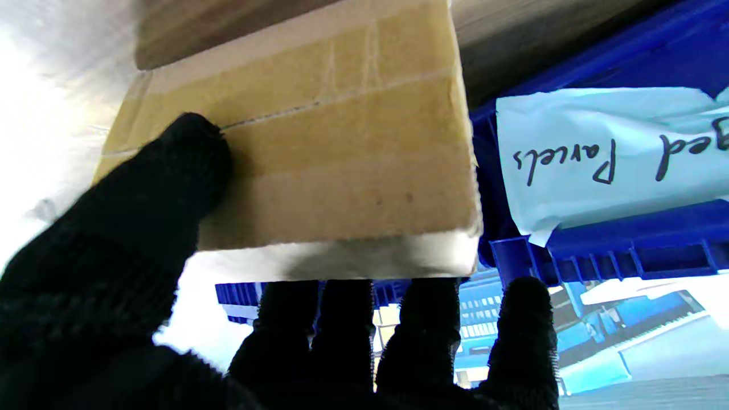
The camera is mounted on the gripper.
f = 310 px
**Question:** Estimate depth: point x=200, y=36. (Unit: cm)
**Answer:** 11.8

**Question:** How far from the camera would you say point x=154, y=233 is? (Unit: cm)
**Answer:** 6.4

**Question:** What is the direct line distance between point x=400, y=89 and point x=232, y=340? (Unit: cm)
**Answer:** 67.1

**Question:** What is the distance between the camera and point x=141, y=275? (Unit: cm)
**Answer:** 6.0

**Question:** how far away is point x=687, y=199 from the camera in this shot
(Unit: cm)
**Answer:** 16.3

